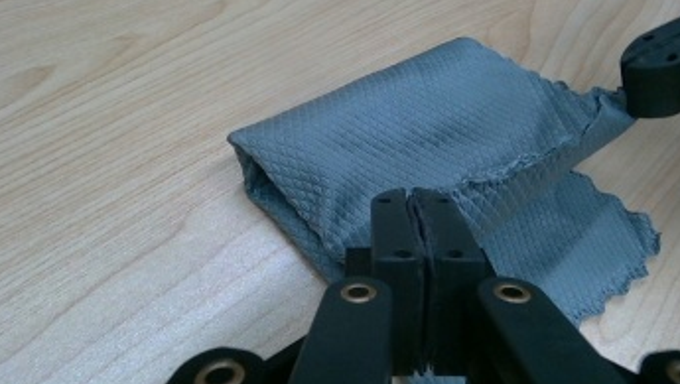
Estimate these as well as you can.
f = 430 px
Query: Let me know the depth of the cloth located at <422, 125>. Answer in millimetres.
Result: 141 millimetres from the camera.
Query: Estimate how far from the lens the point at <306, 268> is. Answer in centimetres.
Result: It's about 14.1 centimetres away.
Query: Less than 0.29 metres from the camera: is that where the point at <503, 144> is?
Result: yes
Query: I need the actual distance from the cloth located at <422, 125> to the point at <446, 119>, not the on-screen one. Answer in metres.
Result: About 0.008 metres, straight-line.
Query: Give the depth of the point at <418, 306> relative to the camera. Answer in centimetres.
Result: About 7.6 centimetres from the camera.
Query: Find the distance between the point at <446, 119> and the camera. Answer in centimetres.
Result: It's about 14.1 centimetres away.
